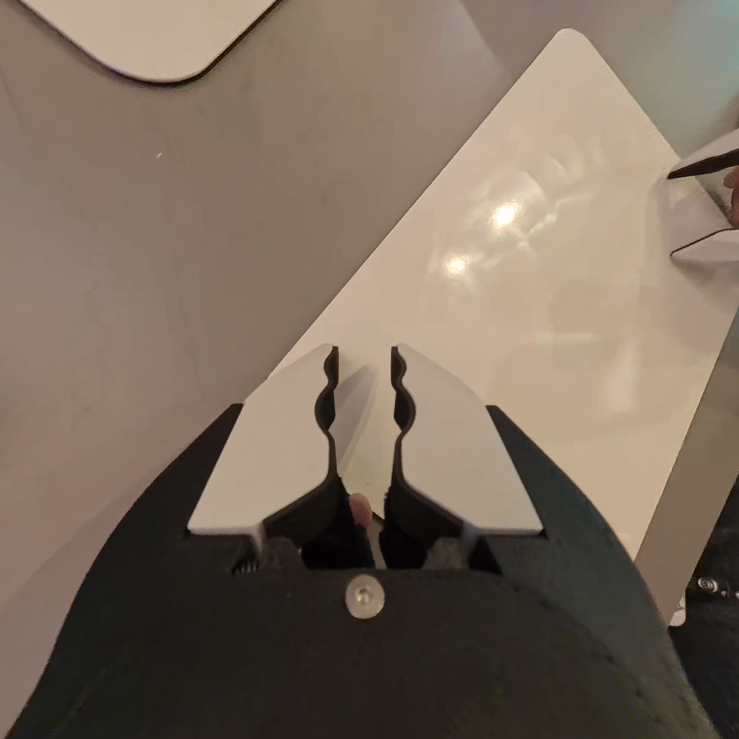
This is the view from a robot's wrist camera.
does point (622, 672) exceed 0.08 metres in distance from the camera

no

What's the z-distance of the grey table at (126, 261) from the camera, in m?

0.127 metres

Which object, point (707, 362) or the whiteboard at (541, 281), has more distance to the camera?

point (707, 362)

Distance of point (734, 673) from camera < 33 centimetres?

yes

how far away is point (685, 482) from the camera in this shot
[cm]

21.2 centimetres

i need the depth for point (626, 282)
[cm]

21.2 centimetres

